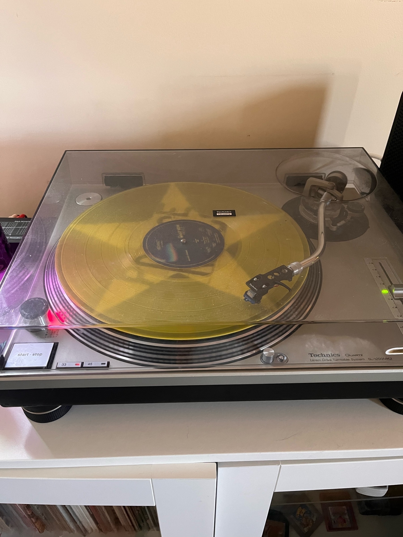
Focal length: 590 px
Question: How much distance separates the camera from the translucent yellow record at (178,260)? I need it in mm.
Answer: 692

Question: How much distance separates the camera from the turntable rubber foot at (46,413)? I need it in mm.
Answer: 648

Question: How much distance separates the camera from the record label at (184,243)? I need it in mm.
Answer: 716

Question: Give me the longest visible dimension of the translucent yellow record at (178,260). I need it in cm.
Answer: 29.7

